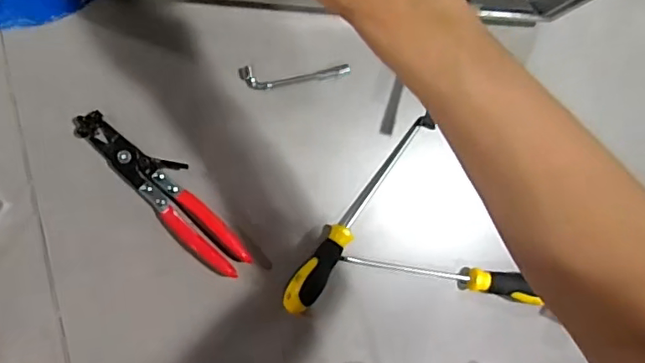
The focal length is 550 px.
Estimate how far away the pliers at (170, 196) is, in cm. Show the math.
Edge pixels: (80, 115), (236, 278)
True size across the view ~ 23.0 cm
Size in pixels = sqrt((236 - 80)**2 + (278 - 115)**2) = 226 px
Depth = focal length * true size / size in pixels = 550 * 23.0 / 226 = 56.0 cm
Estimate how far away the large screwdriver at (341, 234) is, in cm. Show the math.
Edge pixels: (421, 115), (287, 313)
True size across the view ~ 25.0 cm
Size in pixels = sqrt((421 - 287)**2 + (313 - 115)**2) = 239 px
Depth = focal length * true size / size in pixels = 550 * 25.0 / 239 = 57.5 cm
